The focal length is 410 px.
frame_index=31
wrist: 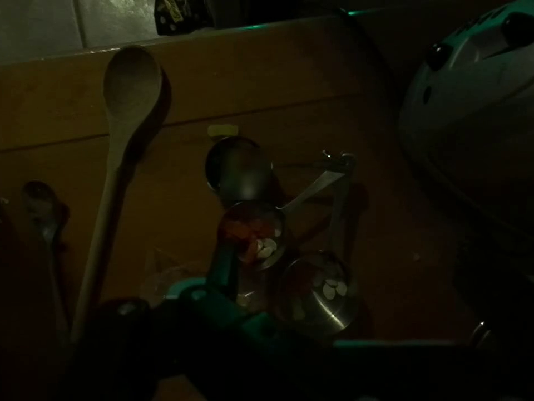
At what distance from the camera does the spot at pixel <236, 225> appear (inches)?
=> 15.9
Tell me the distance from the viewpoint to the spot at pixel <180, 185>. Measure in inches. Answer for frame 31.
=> 16.5
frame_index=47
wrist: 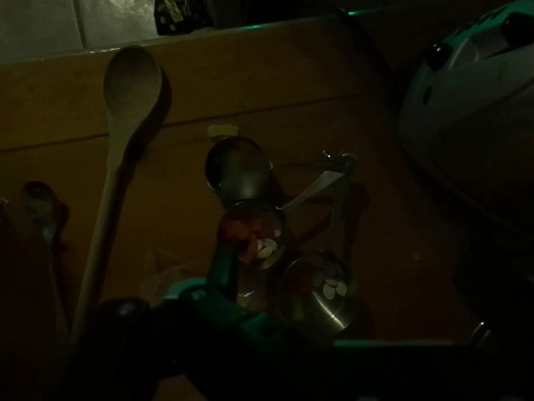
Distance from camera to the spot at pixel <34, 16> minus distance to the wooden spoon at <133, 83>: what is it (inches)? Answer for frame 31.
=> 24.2
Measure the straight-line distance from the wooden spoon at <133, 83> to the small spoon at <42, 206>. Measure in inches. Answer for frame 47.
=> 5.9
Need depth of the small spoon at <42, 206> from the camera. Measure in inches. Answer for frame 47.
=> 15.8
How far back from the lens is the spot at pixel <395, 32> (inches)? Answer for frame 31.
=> 16.8
